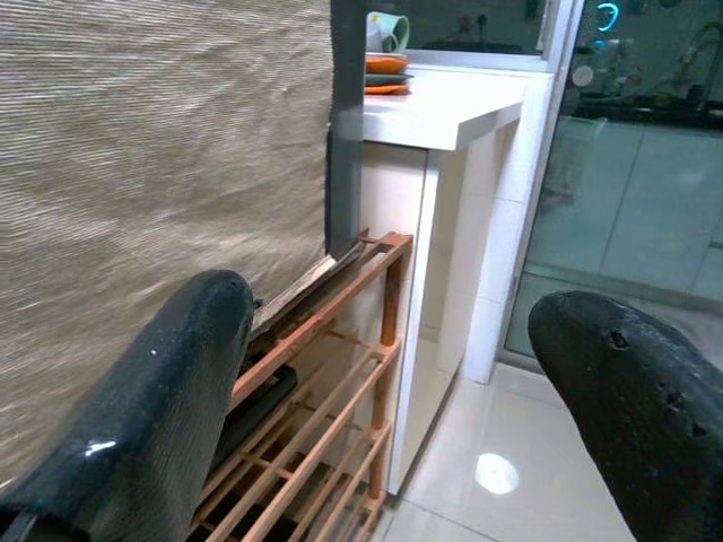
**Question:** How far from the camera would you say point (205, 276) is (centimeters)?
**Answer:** 8.7 centimeters

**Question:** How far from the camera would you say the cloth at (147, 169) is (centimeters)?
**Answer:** 23.3 centimeters

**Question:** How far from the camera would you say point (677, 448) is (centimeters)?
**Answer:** 6.2 centimeters

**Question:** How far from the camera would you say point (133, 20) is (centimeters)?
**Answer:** 21.0 centimeters

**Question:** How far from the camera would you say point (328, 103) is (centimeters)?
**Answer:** 37.4 centimeters

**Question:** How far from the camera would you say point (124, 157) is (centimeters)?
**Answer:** 22.1 centimeters

